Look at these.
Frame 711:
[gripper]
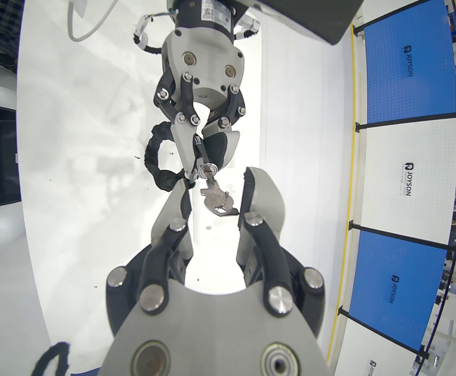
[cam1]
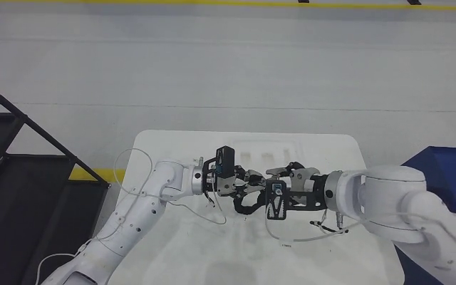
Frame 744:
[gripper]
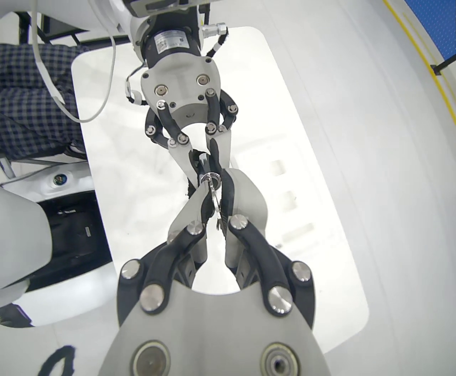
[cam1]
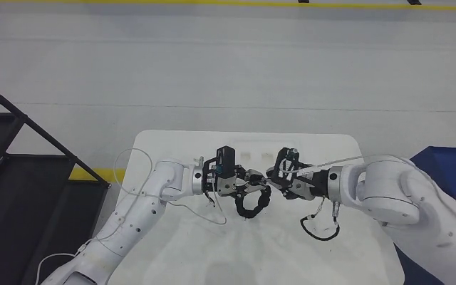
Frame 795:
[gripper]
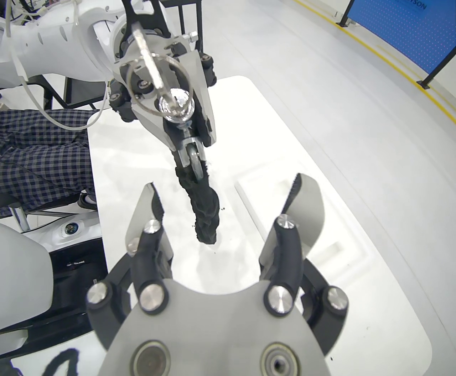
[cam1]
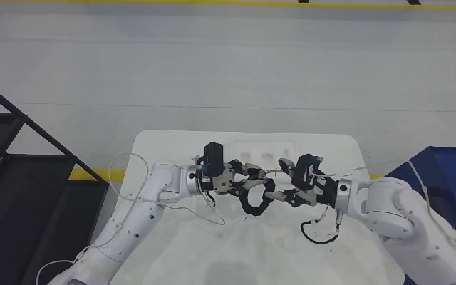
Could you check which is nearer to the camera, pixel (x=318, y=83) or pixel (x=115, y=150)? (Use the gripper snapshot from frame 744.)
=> pixel (x=115, y=150)
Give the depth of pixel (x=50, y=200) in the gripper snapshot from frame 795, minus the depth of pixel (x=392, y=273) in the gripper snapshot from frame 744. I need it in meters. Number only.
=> -0.582
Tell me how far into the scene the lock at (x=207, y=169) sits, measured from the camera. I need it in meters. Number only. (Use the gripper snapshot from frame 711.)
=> 0.162
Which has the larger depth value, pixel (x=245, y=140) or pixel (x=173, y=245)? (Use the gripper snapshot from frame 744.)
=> pixel (x=245, y=140)
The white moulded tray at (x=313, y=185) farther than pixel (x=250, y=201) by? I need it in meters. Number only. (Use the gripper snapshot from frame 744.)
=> 0.371
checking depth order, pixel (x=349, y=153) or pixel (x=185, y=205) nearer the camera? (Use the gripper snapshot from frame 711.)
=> pixel (x=185, y=205)
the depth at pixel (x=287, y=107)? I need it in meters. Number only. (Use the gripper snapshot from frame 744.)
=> 0.514
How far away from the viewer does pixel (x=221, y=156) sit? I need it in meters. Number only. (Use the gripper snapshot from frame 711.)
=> 0.167
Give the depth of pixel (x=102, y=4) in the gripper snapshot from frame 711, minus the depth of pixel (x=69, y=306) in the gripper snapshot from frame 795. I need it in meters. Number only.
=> -0.237
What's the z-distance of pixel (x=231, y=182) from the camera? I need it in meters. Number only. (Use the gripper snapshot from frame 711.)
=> 0.519
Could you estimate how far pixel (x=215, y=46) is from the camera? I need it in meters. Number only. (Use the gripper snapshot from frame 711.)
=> 0.157
